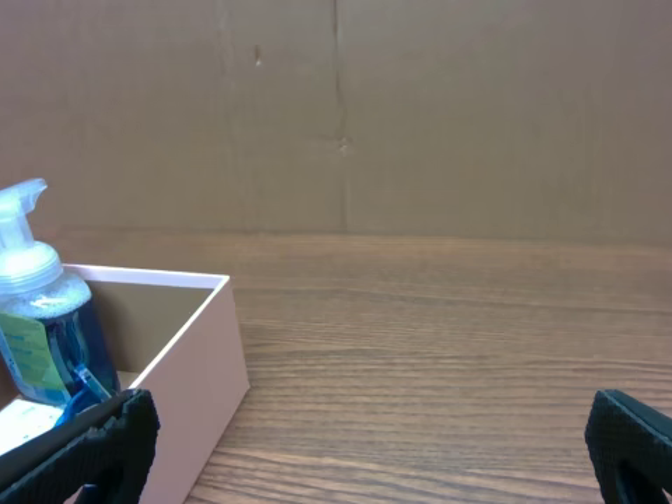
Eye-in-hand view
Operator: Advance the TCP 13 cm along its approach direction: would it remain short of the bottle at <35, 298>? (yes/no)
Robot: Yes
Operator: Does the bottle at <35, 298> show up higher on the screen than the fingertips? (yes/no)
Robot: Yes
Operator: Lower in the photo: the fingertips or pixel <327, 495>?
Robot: Pixel <327, 495>
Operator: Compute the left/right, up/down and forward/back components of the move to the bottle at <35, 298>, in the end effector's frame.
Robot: 22.2 cm left / 8.4 cm down / 18.7 cm forward
